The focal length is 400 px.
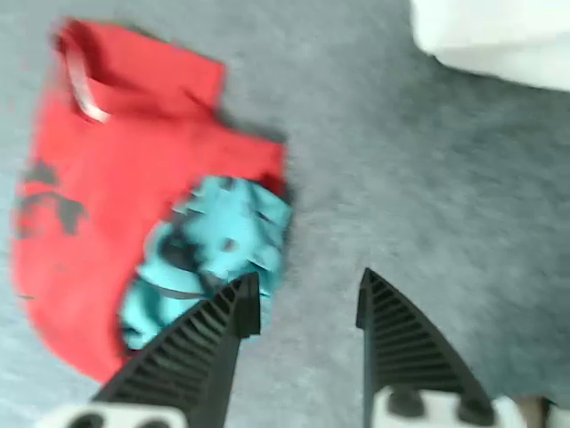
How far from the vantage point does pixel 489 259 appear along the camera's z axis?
0.240m

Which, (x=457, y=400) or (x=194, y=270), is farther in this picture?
(x=194, y=270)

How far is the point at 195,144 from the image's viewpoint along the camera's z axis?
0.812 feet

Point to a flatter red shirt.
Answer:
(116, 170)

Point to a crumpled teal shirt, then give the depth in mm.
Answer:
(214,245), 241 mm

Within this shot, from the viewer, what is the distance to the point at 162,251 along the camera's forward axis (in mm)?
237

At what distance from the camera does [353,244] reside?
0.857ft

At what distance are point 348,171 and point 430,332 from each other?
17.2 centimetres

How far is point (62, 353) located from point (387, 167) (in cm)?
26.0

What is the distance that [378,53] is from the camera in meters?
0.253

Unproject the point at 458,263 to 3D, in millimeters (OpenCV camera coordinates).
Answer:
(106, 29, 244)

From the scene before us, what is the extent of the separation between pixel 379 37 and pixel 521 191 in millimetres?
125

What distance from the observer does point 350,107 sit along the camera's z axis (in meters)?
0.258

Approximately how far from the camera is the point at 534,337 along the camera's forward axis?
0.769 ft

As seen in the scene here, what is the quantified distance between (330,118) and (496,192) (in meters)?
0.109

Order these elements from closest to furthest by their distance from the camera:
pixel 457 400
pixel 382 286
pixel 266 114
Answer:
pixel 457 400 < pixel 382 286 < pixel 266 114

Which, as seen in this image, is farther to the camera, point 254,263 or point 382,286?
point 254,263

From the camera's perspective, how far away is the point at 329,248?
0.872 ft

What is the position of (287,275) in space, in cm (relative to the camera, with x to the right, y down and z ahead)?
(0.2, 4.2, 27.5)
